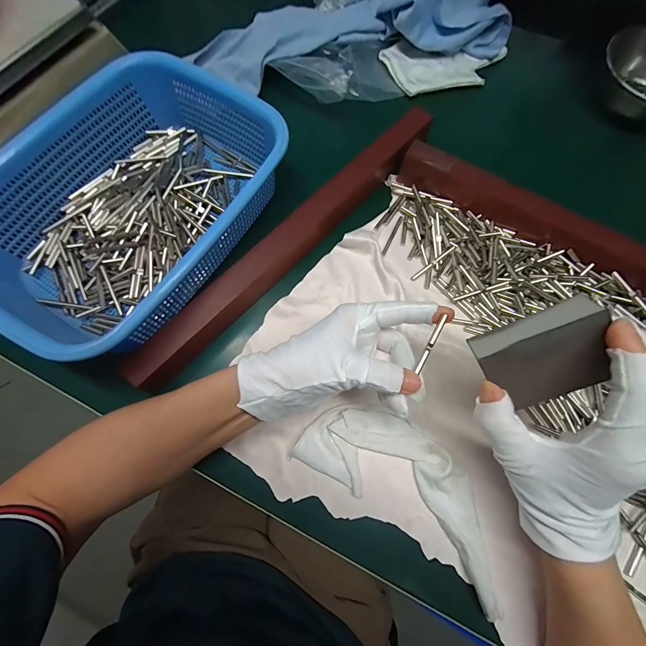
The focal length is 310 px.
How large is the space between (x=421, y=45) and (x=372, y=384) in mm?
445

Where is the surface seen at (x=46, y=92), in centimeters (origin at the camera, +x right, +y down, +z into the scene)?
(-24.8, -20.7, 27.4)

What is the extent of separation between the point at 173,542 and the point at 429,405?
14.30 inches

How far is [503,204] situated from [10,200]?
1.595 ft

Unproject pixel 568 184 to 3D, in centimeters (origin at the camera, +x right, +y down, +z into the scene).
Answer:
(37.0, -20.8, 46.0)

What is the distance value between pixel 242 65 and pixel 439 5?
0.251 meters

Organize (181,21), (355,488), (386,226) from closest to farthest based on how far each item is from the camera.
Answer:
(355,488), (386,226), (181,21)

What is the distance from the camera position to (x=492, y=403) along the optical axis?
18.5 centimetres

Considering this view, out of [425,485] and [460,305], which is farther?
[460,305]

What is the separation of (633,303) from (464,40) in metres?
0.374

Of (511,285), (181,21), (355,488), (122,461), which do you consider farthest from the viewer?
(181,21)

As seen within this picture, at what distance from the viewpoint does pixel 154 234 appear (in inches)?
11.82

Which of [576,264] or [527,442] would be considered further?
[576,264]

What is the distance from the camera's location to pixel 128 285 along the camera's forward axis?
0.297 meters

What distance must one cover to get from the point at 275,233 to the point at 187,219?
100mm

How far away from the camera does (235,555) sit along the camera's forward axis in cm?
37.7

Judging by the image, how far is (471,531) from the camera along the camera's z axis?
9.59 inches

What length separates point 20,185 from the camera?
11.00 inches

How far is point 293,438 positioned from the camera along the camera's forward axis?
266 mm

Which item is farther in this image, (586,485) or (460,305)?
(460,305)

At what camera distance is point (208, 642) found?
203 millimetres

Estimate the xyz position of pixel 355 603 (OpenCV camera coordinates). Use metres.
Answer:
(0.037, 0.318, 0.346)

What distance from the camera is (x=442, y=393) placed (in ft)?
0.902
